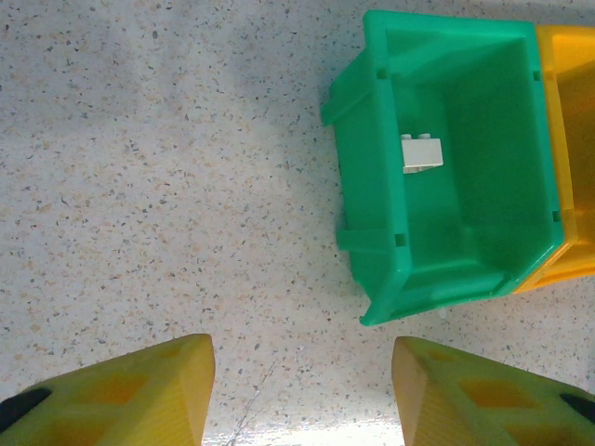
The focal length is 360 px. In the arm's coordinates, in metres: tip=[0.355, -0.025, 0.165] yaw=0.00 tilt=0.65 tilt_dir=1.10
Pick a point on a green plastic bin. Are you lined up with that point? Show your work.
Green plastic bin: at (453, 232)
Spot straight below the gripper: (227, 295)
Offset right in the image ≈ 0.177 m
Offset up in the image ≈ 0.044 m
Image right, in the arm's axes = (cos(yaw), sin(yaw)) = (cos(0.00), sin(0.00)) = (1.000, 0.000)
Image up, in the arm's axes = (-sin(yaw), cos(yaw)) = (0.000, 1.000)
Move = offset right × image right + offset up × image up = 0.177 × (1.000, 0.000) + 0.044 × (0.000, 1.000) = (0.177, 0.044) m
New position = tip + move = (0.355, -0.025) + (0.177, 0.044) = (0.532, 0.019) m
Distance to move = √(0.177² + 0.044²) = 0.182 m
Lined up (within 0.02 m)? 0.182 ≥ 0.02, so no
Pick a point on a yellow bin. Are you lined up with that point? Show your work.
Yellow bin: at (567, 46)
Spot straight below the gripper: (227, 295)
Offset right in the image ≈ 0.215 m
Offset up in the image ≈ 0.167 m
Image right, in the arm's axes = (cos(yaw), sin(yaw)) = (cos(0.00), sin(0.00)) = (1.000, 0.000)
Image up, in the arm's axes = (-sin(yaw), cos(yaw)) = (0.000, 1.000)
Move = offset right × image right + offset up × image up = 0.215 × (1.000, 0.000) + 0.167 × (0.000, 1.000) = (0.215, 0.167) m
New position = tip + move = (0.355, -0.025) + (0.215, 0.167) = (0.570, 0.142) m
Distance to move = √(0.215² + 0.167²) = 0.272 m
Lined up (within 0.02 m)? 0.272 ≥ 0.02, so no
